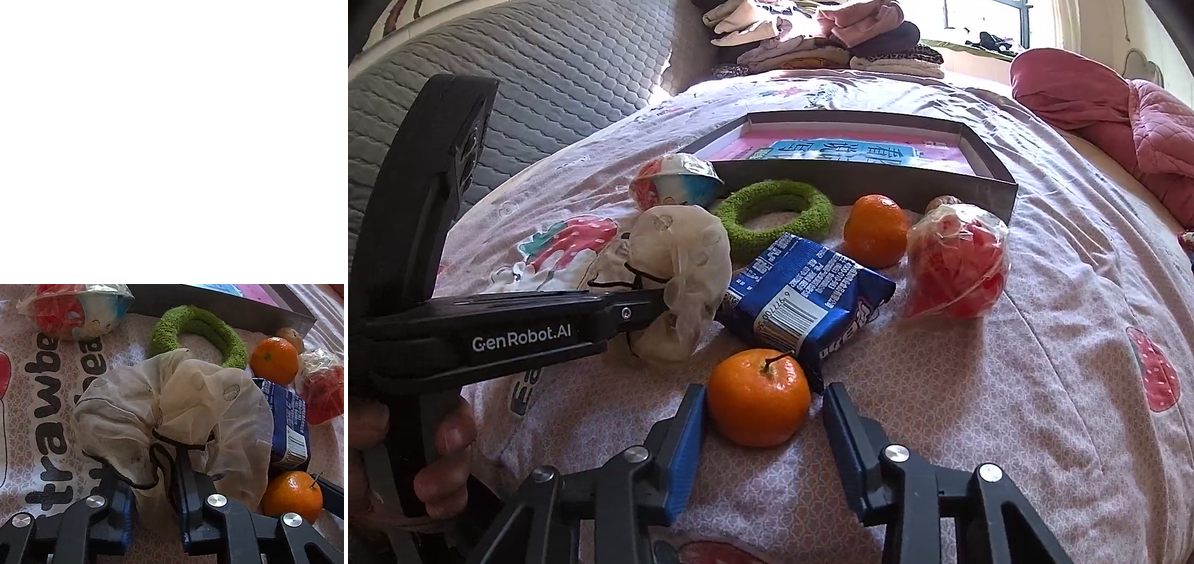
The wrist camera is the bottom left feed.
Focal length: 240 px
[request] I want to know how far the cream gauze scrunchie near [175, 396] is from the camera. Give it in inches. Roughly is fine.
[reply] About 4 inches.
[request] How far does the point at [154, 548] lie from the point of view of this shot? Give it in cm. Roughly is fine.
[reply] About 10 centimetres.
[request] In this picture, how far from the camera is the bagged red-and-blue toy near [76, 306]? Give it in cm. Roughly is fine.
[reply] It's 12 centimetres away.
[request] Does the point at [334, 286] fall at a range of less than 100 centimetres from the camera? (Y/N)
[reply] Y
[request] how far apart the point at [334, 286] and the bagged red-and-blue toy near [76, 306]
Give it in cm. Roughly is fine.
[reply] I'd say 87 centimetres.
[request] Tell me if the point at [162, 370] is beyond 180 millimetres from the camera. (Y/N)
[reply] N
